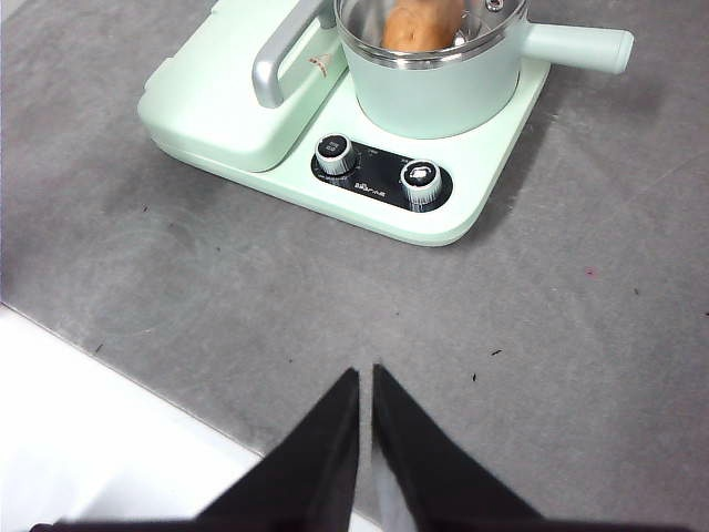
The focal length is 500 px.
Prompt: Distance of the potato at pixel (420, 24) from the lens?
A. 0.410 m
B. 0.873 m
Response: A

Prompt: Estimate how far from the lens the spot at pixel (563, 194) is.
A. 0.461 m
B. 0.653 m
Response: A

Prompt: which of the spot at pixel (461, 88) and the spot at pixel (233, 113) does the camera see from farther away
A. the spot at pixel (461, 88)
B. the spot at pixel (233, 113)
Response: B

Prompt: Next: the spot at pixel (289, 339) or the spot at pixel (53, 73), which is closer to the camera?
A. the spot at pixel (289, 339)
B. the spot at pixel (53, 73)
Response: A

